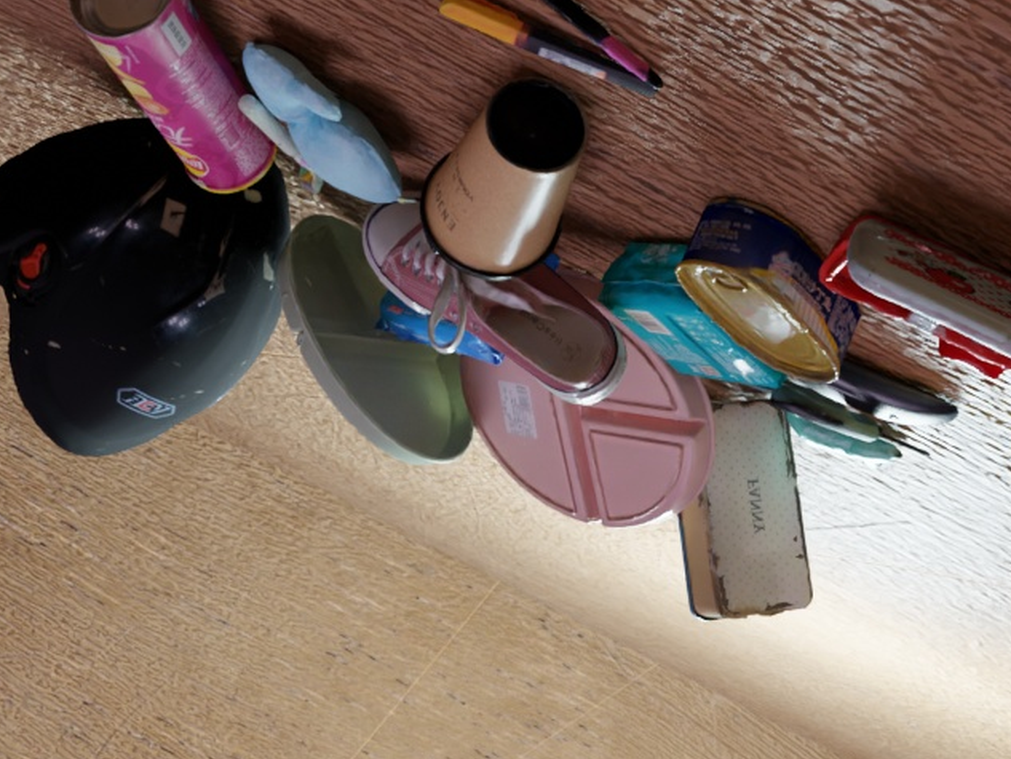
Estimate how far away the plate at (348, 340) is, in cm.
117.9
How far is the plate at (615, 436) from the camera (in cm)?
114.4
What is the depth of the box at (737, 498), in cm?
115.8
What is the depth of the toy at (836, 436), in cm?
113.2
